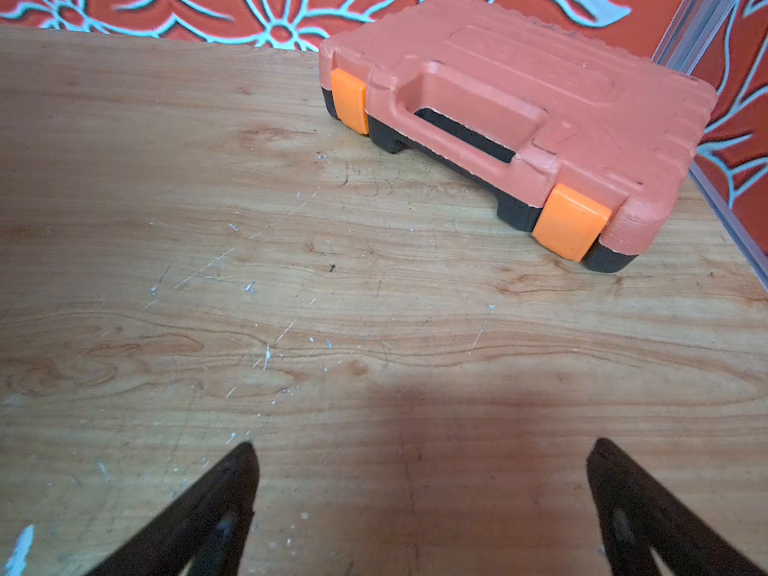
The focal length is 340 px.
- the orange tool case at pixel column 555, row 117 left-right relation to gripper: right
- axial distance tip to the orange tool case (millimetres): 182
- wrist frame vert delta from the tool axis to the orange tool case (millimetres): up 70
